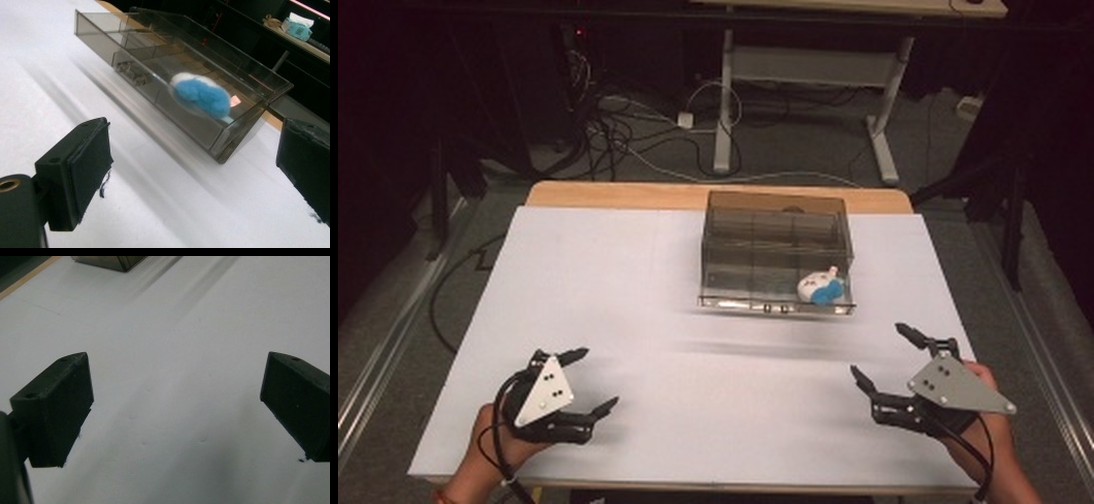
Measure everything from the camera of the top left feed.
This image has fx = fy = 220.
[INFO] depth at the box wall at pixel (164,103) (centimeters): 22
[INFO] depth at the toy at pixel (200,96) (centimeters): 20
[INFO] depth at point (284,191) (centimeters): 30
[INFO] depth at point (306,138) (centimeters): 8
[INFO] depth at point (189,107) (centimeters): 20
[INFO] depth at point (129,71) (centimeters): 23
